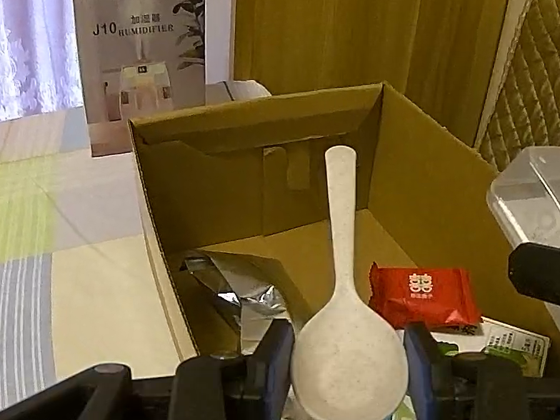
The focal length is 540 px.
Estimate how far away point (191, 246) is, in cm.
43.0
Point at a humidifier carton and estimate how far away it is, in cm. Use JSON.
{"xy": [141, 56], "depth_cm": 49.0}
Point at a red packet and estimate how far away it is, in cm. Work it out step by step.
Location: (423, 296)
Opposite edges: (370, 295), (474, 297)
Apparent size = √((474 - 370)² + (297 - 295)²) = 104 px
Real size ≈ 6.4 cm
Depth = focal length × real size / apparent size = 540 × 6.4 / 104 = 33.2 cm
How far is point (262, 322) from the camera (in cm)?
29.0
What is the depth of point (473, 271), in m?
0.381
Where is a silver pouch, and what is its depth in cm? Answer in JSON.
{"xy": [241, 292], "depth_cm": 30.7}
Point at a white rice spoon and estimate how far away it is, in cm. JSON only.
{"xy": [346, 313], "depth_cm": 16.4}
